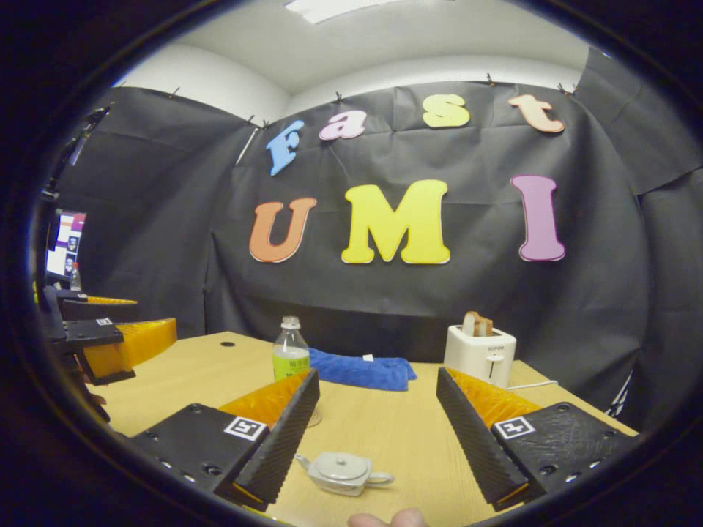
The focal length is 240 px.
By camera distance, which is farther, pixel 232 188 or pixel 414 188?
pixel 232 188

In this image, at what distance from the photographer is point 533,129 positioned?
1.748 feet

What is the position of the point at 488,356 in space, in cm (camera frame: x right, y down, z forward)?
(26.3, 20.8, 36.6)

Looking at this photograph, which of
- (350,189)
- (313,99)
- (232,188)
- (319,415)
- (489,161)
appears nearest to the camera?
(319,415)

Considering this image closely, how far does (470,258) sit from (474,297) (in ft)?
0.431

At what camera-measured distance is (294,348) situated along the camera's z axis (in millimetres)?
334

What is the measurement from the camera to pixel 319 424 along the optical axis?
0.315 m

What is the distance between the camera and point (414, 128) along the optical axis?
0.788 meters

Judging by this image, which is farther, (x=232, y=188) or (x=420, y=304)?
(x=232, y=188)

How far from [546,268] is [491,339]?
0.325m

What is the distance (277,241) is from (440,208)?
2.077 feet

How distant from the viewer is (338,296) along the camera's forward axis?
0.758 meters

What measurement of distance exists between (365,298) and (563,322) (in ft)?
2.085

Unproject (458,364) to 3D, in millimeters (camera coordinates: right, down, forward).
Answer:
(226, 248, 420)

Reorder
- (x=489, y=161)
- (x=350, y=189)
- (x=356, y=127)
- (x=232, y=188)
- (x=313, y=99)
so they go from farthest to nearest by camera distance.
(x=313, y=99) → (x=232, y=188) → (x=356, y=127) → (x=350, y=189) → (x=489, y=161)

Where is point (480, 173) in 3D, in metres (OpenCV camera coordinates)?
(0.417, -0.344, 0.633)

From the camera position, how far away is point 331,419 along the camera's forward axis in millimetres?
335

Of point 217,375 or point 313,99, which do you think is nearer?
point 217,375

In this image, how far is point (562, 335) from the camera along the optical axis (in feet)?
1.449

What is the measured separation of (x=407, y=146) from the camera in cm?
78.2

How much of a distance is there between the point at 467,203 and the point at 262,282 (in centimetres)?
81.4

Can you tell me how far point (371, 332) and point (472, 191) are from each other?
23.86 inches

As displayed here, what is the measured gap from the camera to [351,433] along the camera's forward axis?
290mm
